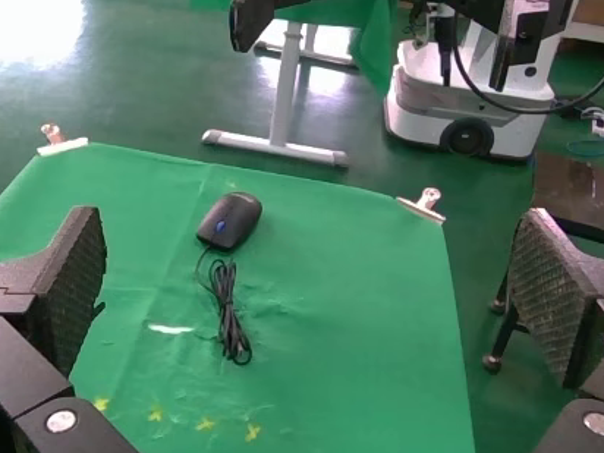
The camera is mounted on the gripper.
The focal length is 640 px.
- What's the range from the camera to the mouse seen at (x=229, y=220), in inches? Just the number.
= 31.8
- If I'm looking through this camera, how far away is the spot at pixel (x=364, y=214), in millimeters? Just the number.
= 878
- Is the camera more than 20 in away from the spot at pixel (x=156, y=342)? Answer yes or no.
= Yes
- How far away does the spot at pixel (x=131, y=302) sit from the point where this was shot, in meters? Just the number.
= 0.703
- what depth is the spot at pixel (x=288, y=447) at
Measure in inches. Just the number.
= 23.0
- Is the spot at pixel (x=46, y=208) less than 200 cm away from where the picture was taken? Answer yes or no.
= Yes
